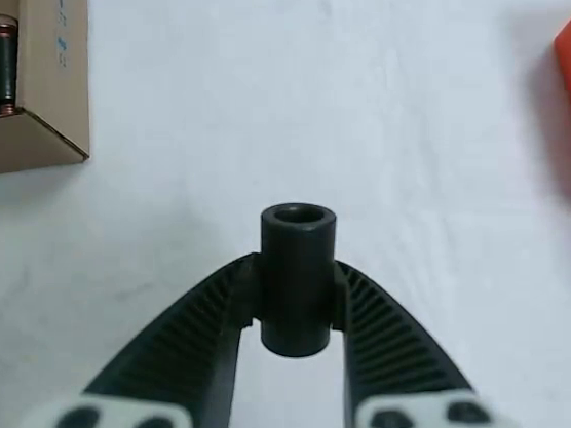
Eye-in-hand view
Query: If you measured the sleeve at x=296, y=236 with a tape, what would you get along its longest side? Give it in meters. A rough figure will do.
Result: Roughly 0.04m at its longest.
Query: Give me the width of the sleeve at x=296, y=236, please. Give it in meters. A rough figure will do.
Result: About 0.02m, judging by the image.
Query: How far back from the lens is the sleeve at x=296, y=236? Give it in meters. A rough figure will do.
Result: It's 0.12m away.
